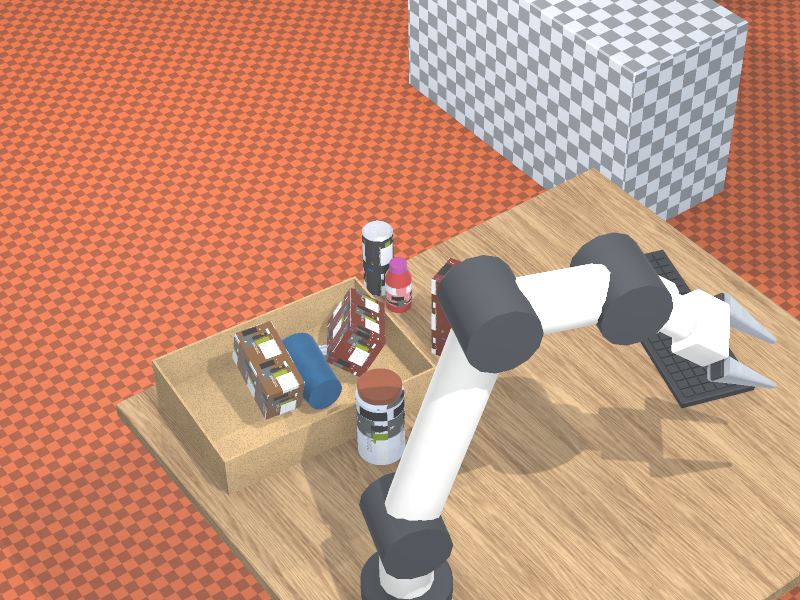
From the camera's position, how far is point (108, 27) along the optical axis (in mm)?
4702

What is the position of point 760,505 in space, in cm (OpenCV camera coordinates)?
(55.0, 31.3, 253.0)

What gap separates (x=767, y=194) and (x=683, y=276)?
4.200 feet

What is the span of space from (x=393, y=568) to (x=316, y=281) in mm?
1678

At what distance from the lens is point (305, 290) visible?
387.3 centimetres

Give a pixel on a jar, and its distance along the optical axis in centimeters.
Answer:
(380, 416), 251.9 centimeters

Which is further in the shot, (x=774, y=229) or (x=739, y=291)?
(x=774, y=229)

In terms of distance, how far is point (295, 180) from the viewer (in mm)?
4177

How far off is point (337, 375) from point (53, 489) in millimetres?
960

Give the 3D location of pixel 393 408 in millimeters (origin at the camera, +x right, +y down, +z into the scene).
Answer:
(-10, 165, 2516)

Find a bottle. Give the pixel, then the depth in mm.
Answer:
(398, 286), 2816 mm

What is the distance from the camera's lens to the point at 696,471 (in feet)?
8.47

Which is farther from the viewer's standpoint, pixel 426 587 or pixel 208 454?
pixel 208 454

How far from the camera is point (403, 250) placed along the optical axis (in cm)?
397.3

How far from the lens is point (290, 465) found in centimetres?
259.9

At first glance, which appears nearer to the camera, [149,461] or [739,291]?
[739,291]

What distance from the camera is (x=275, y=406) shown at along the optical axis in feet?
8.54

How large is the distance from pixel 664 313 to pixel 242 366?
77.0cm

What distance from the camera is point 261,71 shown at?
453.1cm
